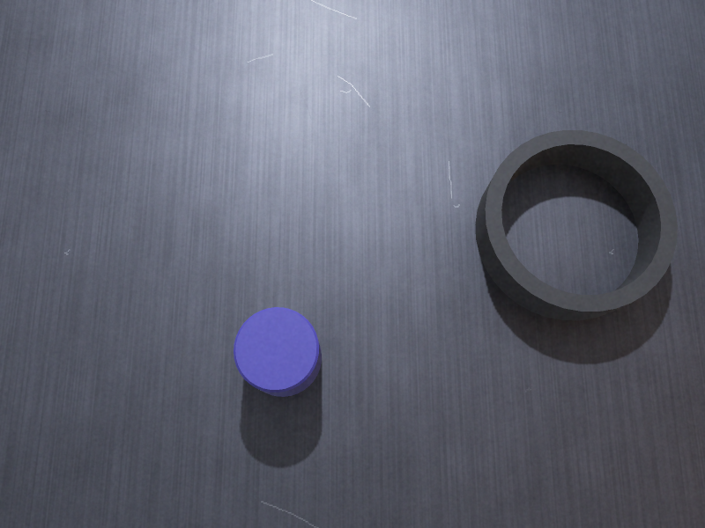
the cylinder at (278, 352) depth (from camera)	11 inches.
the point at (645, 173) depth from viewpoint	12 inches.
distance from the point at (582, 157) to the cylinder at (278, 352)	7 inches.
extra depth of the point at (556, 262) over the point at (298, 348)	2 inches.
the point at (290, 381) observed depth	11 inches.
